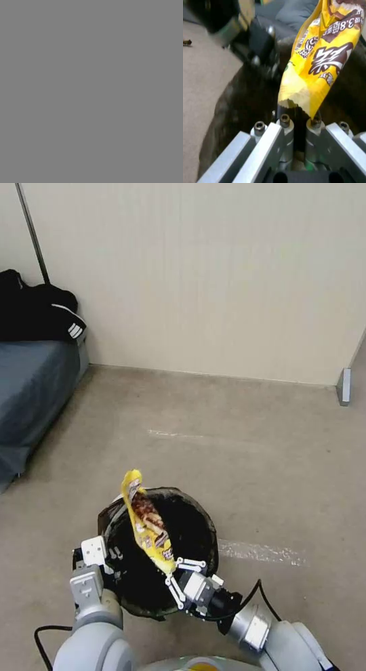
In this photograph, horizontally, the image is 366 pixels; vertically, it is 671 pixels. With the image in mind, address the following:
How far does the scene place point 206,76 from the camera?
2.397 ft

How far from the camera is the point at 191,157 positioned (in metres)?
0.362

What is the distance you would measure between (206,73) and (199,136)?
410 mm

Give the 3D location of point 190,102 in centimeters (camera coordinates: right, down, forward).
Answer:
(-33.6, 3.4, 53.1)

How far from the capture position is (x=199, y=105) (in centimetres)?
53.2

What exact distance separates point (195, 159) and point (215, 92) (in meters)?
0.308

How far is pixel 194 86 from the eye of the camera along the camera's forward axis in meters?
0.620

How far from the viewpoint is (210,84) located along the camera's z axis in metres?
0.669

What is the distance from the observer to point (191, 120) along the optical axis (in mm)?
460

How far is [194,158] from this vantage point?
1.187ft

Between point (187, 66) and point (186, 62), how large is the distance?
5.7 centimetres

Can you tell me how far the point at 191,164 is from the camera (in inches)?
13.74

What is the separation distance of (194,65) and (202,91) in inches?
10.61

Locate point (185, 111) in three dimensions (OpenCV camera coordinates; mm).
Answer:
(-323, 56, 486)

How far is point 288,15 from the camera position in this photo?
137.5 centimetres

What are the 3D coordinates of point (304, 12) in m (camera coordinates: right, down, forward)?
(0.306, -0.593, 1.245)

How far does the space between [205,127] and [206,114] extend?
0.064 meters
